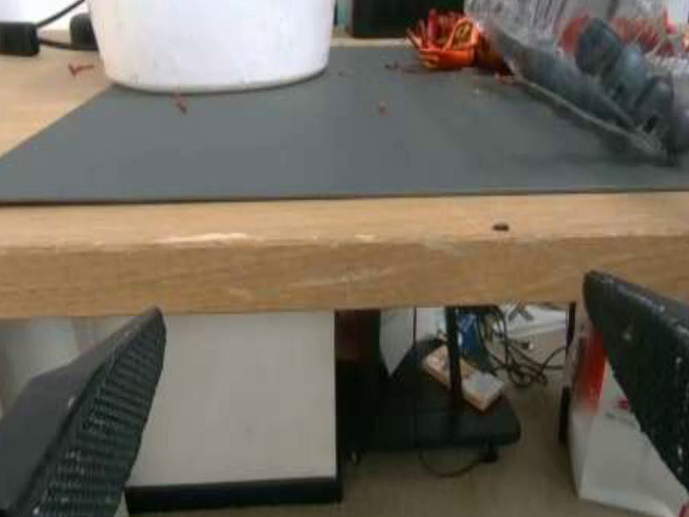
From where this photo was taken, how far away is the spot at pixel x=174, y=104?
It's roughly 34 centimetres from the lens.

From where this photo was taken, how far away is the spot at pixel x=264, y=444?
It's roughly 106 centimetres from the lens.

From where this photo was taken, how far away is the spot at pixel x=529, y=39?
It's roughly 28 centimetres from the lens.

From where this photo was taken, how far away is the spot at pixel x=566, y=195?
It's roughly 21 centimetres from the lens.

From where this photo was taken, how far away is the spot at pixel x=355, y=40?
It's roughly 64 centimetres from the lens.

